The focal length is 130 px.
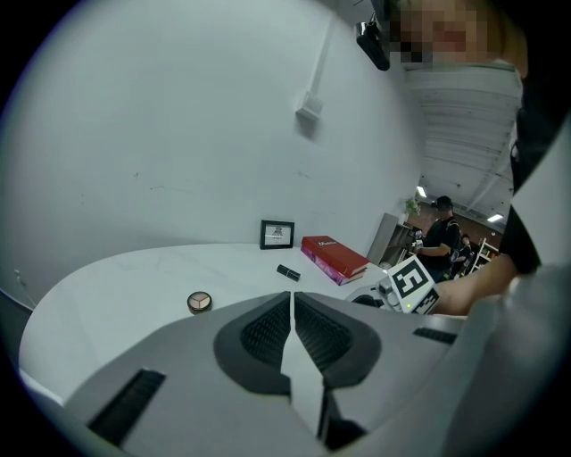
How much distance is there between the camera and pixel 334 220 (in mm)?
734

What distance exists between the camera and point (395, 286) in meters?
0.18

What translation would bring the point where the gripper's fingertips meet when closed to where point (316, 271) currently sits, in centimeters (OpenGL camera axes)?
(9.8, -10.4, -35.7)

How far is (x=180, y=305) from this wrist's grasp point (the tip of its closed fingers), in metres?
0.27

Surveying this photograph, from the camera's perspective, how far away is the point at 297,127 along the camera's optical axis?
444 millimetres

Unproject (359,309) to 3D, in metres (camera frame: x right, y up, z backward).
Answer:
(0.044, -0.049, -0.069)

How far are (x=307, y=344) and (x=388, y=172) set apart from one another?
122.2cm

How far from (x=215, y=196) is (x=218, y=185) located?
0.130 feet

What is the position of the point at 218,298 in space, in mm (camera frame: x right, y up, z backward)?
(-153, -157, -262)

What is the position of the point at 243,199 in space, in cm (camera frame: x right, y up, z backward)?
(-15.6, 10.3, -46.1)

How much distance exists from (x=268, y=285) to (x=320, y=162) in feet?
1.74

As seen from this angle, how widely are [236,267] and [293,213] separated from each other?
1.064 feet

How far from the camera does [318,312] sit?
2.86 inches

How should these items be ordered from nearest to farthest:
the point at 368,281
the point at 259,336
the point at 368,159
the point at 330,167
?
the point at 259,336 → the point at 368,281 → the point at 330,167 → the point at 368,159

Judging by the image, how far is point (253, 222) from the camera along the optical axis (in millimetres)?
513

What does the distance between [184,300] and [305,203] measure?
0.55 meters

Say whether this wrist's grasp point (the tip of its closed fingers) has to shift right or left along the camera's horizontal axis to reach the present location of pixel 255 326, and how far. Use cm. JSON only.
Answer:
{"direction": "left", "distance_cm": 2.5}

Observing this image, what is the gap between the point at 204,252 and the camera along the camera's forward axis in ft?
1.31

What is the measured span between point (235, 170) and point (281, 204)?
0.728ft

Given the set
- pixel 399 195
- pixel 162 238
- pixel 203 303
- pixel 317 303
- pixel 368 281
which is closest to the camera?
pixel 317 303

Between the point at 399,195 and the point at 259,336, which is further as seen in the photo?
the point at 399,195

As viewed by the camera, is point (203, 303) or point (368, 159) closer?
point (203, 303)

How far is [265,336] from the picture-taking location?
0.07 metres

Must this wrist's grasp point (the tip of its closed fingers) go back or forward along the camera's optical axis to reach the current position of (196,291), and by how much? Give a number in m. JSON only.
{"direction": "forward", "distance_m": 0.147}

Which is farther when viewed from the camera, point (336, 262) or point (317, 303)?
point (336, 262)

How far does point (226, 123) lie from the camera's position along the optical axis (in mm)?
338

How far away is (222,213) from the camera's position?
44.4cm
